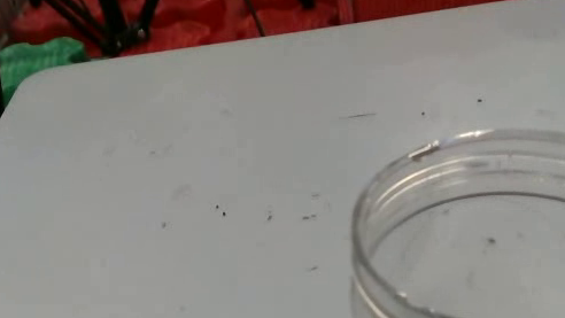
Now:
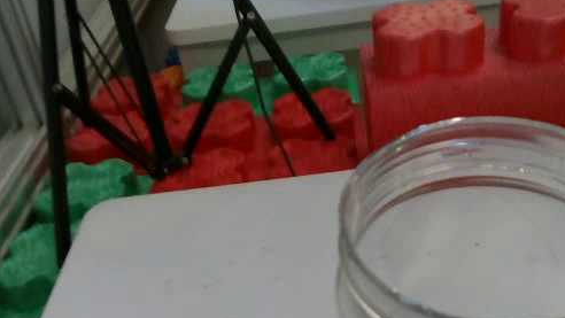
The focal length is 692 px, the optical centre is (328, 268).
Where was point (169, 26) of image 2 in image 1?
out of view
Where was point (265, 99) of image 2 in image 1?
out of view
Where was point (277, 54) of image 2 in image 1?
out of view
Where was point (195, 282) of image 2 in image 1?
[143, 150]
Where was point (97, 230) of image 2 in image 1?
[31, 100]
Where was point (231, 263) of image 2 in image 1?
[186, 128]
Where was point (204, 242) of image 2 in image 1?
[156, 108]
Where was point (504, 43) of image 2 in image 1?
out of view
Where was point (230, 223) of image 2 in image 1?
[187, 86]
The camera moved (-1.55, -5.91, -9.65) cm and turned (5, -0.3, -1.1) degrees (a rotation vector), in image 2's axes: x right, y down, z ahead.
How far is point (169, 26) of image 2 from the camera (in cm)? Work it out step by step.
Same point in image 1: out of view, so can't triangulate
Depth by eye ~ 124.3 cm
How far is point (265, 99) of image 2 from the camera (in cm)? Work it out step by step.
Same point in image 1: out of view, so can't triangulate
Depth by eye ~ 113.1 cm
